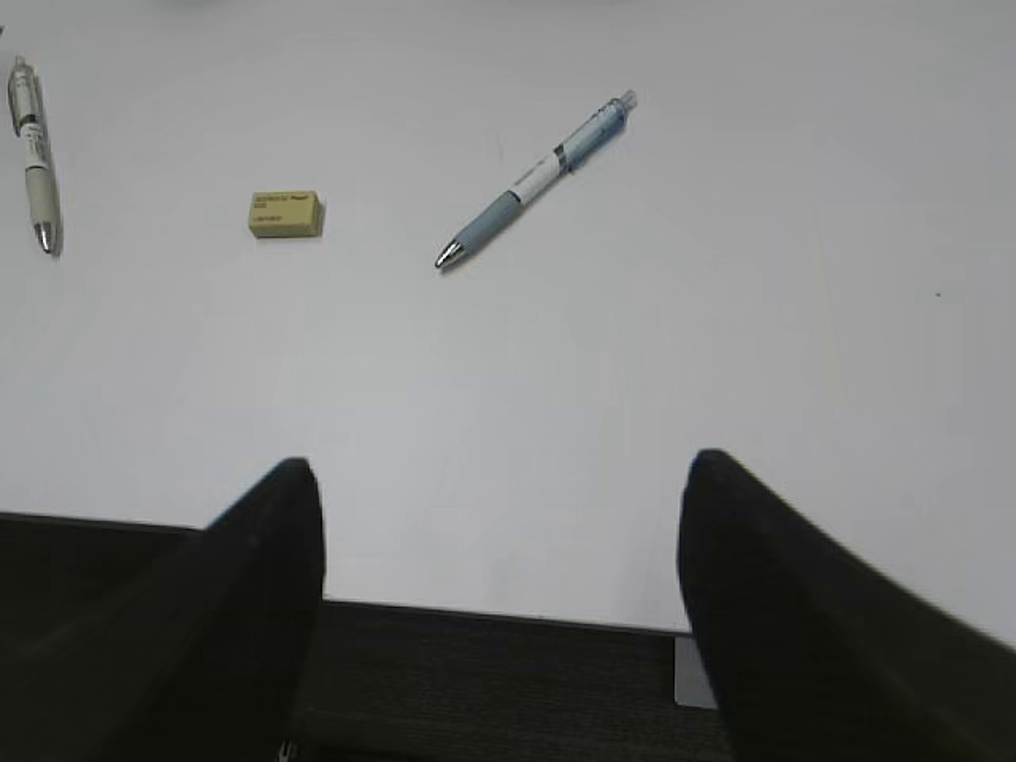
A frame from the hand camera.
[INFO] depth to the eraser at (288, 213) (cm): 38.6
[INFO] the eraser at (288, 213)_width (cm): 2.3
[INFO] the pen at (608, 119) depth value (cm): 40.4
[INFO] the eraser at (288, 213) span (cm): 3.5
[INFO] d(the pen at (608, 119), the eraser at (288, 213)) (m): 0.170
